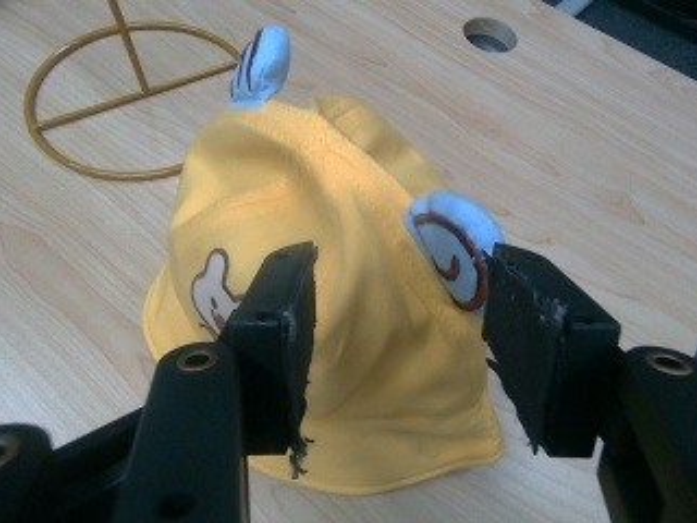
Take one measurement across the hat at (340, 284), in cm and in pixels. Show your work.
Actual span ≈ 18.2 cm
Opposite edges: (305, 484), (371, 109)
Span in the image = √((371 − 305)² + (484 − 109)²) = 381 px
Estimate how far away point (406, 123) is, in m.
0.359
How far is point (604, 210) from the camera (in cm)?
33.8
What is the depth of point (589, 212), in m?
0.335
